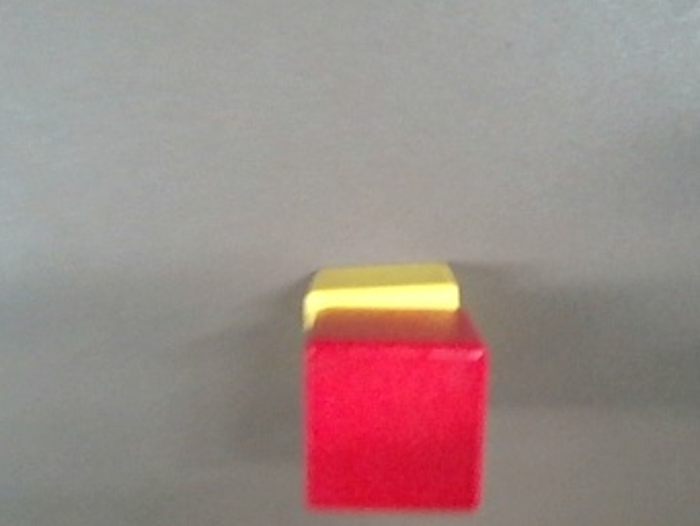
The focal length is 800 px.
### what is distance of the spot at pixel x=514, y=428 to the camera
In inches, please. Just the number.
12.4

### Distance of the spot at pixel x=253, y=83 from the lens, in inches? Just the number.
12.0

### Please report the distance between the lens and the spot at pixel x=633, y=95. In inches, please. Just the number.
11.6

### i need the depth for the spot at pixel x=510, y=362
In inches, please. Just the number.
12.3

### In the actual world, the spot at pixel x=514, y=428 is how far from the spot at pixel x=633, y=95, in inches? Just the number.
5.3

### What's the distance from my viewpoint to the spot at pixel x=109, y=325, in inches? Just the number.
12.6

